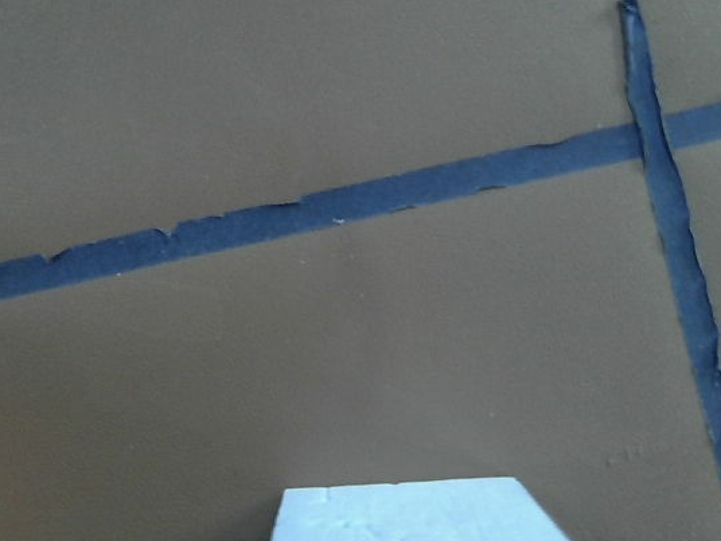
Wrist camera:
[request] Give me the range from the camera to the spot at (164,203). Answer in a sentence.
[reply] The spot at (164,203) has a depth from the camera of 0.167 meters.
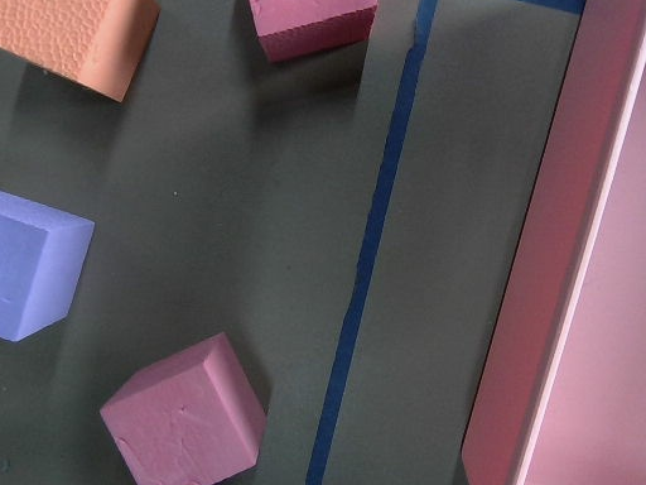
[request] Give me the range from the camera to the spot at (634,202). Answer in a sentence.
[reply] The spot at (634,202) has a depth from the camera of 0.339 meters.
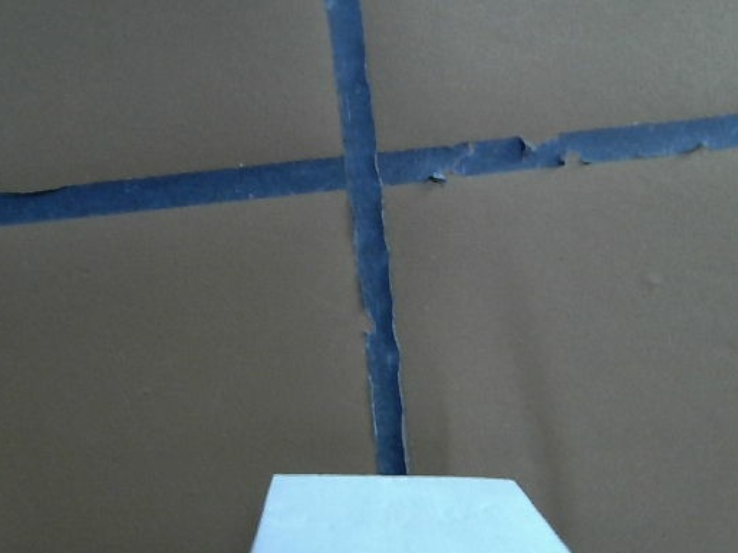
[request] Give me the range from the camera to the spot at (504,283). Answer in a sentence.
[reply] The spot at (504,283) has a depth from the camera of 0.195 meters.
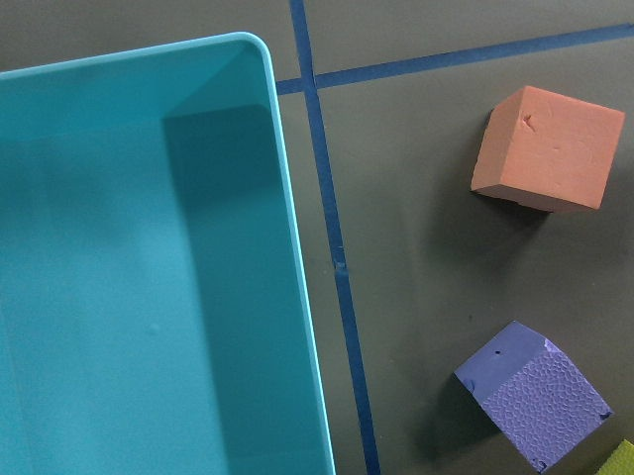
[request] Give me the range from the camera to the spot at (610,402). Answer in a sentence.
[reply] The spot at (610,402) has a depth from the camera of 0.344 meters.
